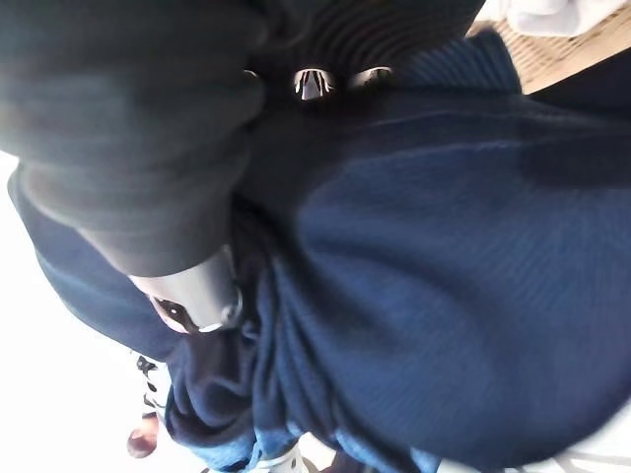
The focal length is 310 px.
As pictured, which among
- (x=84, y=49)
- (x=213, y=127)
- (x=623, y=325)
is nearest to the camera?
(x=84, y=49)

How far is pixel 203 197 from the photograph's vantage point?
0.077m

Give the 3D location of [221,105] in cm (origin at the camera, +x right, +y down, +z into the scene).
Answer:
(-1.7, -3.2, 6.8)

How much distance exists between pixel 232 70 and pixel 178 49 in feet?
0.043

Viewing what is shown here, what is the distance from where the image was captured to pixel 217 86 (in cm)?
6.6

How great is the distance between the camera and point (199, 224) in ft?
0.298

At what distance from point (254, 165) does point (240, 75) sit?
3.3 cm

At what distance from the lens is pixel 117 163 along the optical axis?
61mm

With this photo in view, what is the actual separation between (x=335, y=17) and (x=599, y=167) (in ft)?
0.342

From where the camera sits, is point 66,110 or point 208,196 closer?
point 66,110

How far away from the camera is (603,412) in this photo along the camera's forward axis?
113mm

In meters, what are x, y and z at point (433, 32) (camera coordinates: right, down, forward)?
(0.048, -0.080, 0.113)

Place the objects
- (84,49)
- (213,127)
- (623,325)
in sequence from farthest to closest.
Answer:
(623,325)
(213,127)
(84,49)

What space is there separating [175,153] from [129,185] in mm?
12

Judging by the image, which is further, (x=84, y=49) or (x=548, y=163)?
(x=548, y=163)

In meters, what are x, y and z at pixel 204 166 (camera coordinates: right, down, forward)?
(-0.022, -0.020, 0.072)

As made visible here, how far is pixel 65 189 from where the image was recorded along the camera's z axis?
0.067m

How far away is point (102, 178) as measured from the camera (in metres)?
0.064

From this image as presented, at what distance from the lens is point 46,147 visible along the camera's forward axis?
58 millimetres

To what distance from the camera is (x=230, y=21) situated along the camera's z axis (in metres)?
0.082

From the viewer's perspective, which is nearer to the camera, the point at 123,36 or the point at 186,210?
the point at 123,36

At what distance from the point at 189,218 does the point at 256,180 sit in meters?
0.025

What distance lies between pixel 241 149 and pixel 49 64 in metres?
0.041
